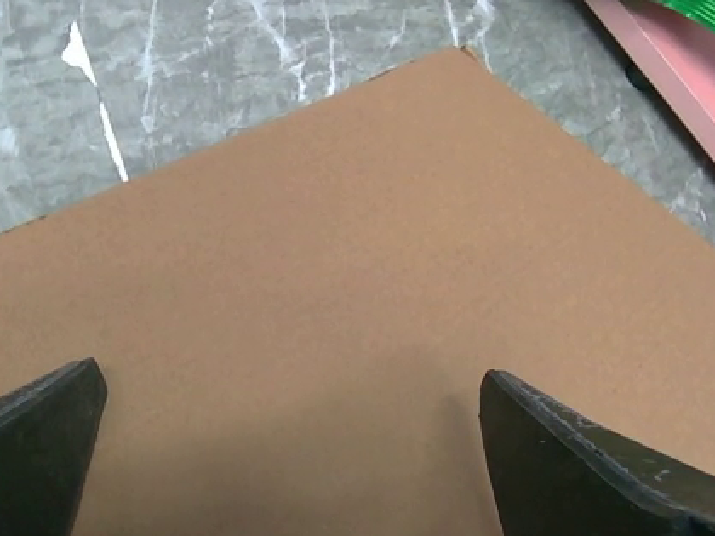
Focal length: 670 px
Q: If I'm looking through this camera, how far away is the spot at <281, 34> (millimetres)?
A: It's roughly 314 mm from the lens.
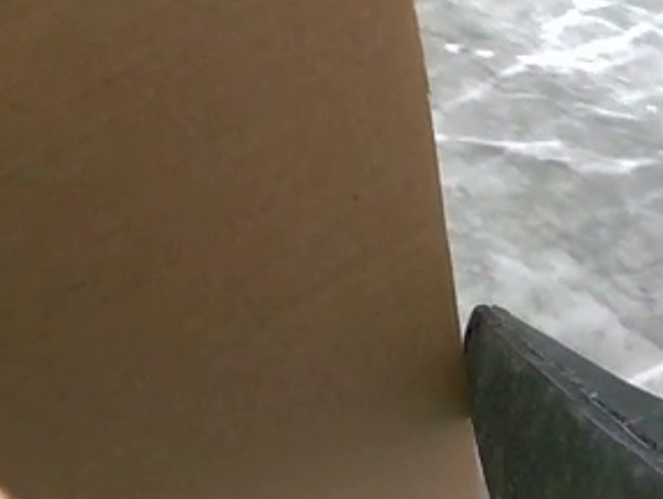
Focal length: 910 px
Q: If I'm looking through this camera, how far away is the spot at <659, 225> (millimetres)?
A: It's roughly 280 mm from the lens.
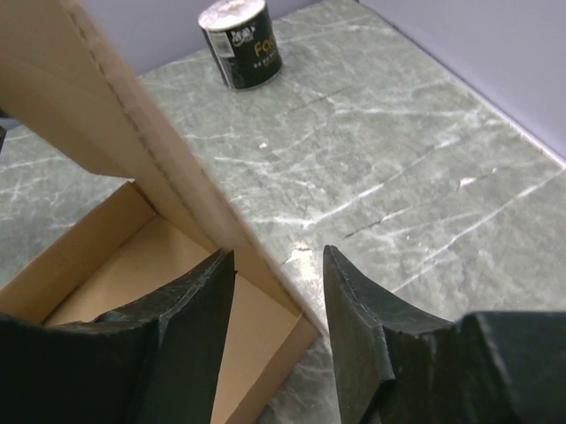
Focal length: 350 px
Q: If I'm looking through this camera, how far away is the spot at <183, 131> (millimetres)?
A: It's roughly 528 mm from the lens.
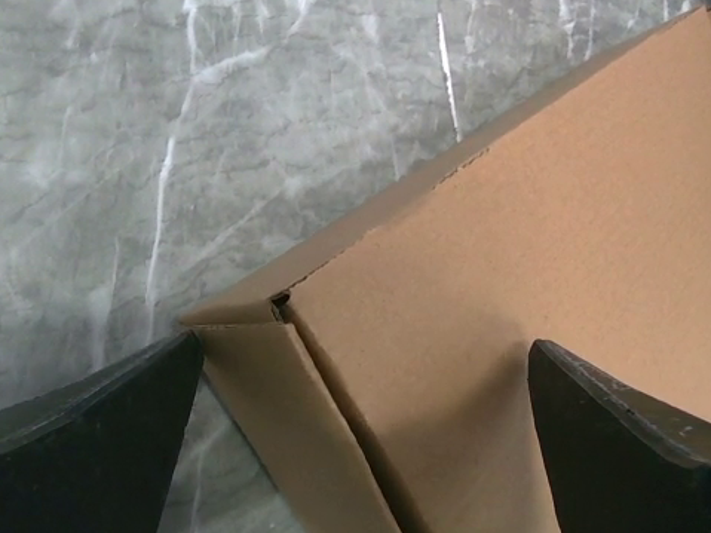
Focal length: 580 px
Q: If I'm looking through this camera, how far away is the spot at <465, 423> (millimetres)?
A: It's roughly 142 mm from the lens.
